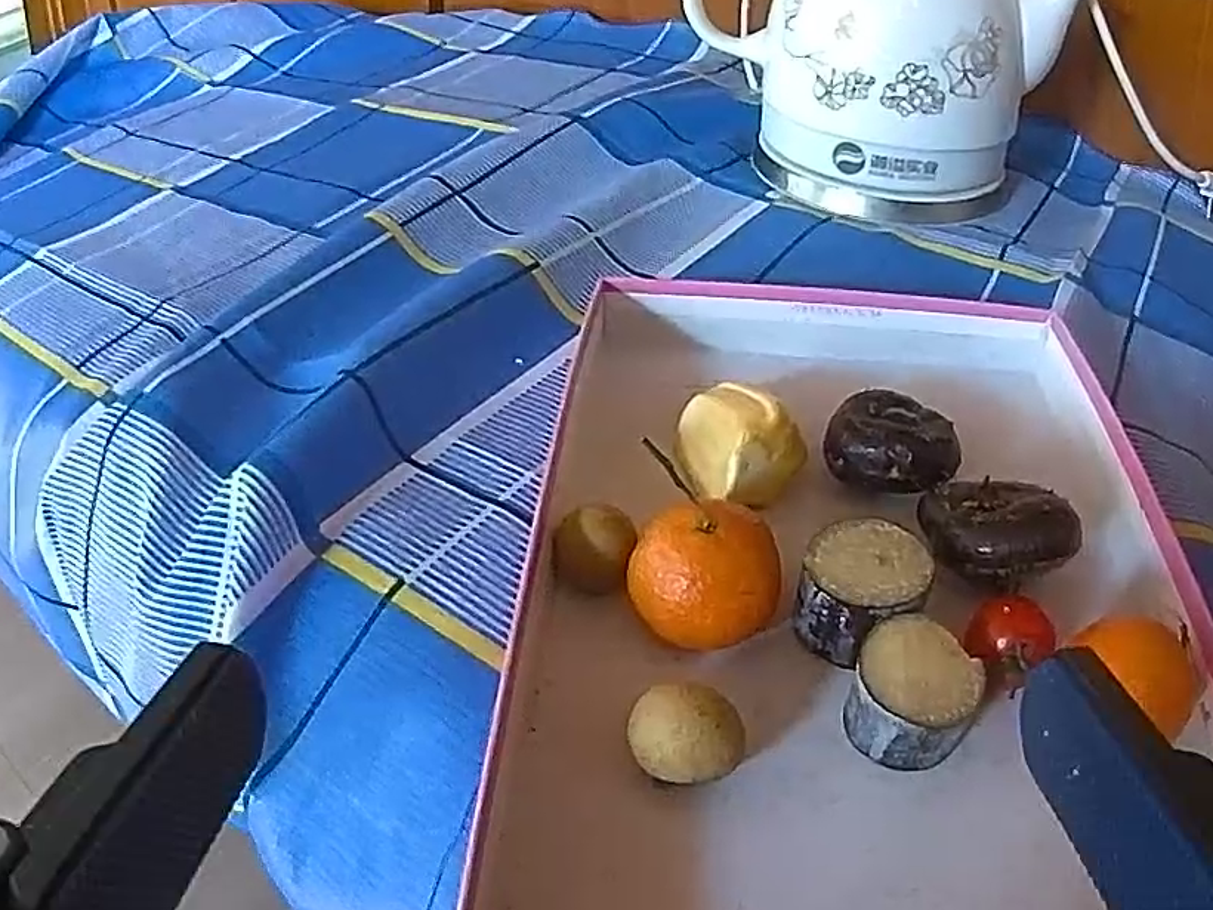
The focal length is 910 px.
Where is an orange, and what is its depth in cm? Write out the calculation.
Location: (701, 576)
Opposite edges: (626, 584), (780, 566)
Span in pixels = sqrt((780 - 626)^2 + (584 - 566)^2) = 155 px
Actual span: about 4.1 cm
Depth = focal length * actual span / span in pixels = 910 * 4.1 / 155 = 24.1 cm
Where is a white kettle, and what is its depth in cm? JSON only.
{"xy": [898, 48], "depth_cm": 42.2}
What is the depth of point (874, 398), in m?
0.301
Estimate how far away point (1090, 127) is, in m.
0.573
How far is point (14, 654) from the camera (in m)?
0.820
